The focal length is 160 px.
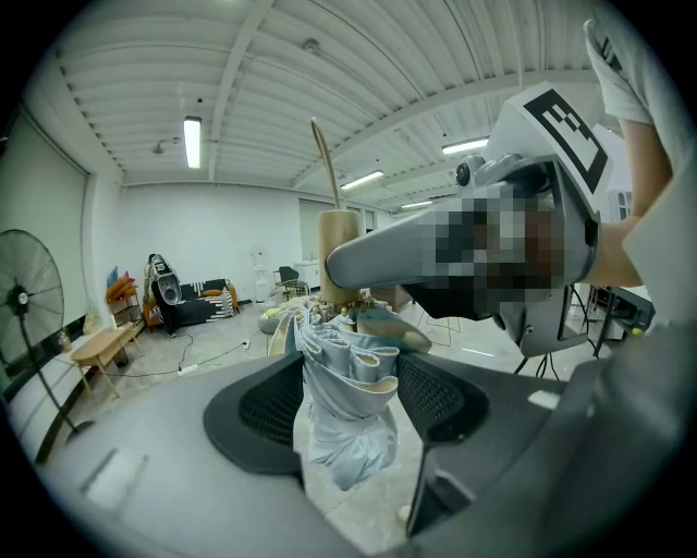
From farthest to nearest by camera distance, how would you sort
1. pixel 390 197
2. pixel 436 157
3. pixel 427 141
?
pixel 390 197 > pixel 436 157 > pixel 427 141

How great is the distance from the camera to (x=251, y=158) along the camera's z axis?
2.28 meters

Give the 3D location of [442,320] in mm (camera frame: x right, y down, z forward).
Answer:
(1248, 621, 2014)

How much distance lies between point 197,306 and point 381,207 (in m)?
5.88

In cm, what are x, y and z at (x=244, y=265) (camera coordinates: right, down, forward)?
(-222.9, -20.5, 312.0)

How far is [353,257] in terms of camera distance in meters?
0.10

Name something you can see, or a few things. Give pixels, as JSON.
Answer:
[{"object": "bunched fabric", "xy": [343, 381]}]

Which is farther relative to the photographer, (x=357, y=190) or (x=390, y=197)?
(x=390, y=197)

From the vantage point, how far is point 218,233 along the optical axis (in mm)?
2687

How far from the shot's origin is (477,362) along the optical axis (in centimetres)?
114.3

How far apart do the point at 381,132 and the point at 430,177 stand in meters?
2.53

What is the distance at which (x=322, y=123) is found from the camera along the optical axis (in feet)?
5.76

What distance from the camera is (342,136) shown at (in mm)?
2094

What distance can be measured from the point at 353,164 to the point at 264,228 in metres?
2.36

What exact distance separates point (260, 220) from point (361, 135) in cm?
263.4

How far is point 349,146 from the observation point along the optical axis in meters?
2.20

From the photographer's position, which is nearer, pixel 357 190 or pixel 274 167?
pixel 274 167

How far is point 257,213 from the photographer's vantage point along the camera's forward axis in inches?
126.51
